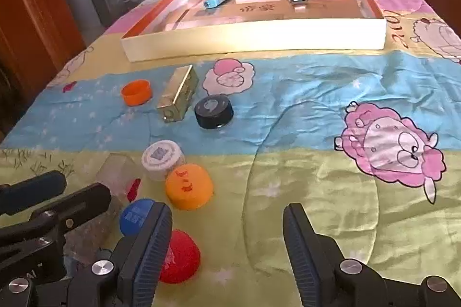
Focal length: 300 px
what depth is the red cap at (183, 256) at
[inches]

5.7 in

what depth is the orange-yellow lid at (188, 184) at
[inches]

7.0 in

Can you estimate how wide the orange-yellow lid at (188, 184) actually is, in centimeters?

2.9 cm

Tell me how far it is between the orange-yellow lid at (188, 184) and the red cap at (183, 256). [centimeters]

4.7 cm

